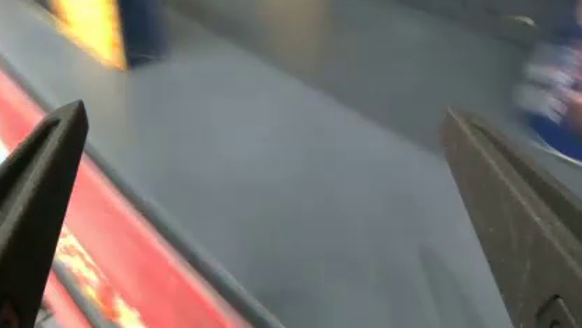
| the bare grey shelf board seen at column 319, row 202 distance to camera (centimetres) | 25 |
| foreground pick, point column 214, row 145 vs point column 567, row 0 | point column 214, row 145 |
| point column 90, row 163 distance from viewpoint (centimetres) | 25 |
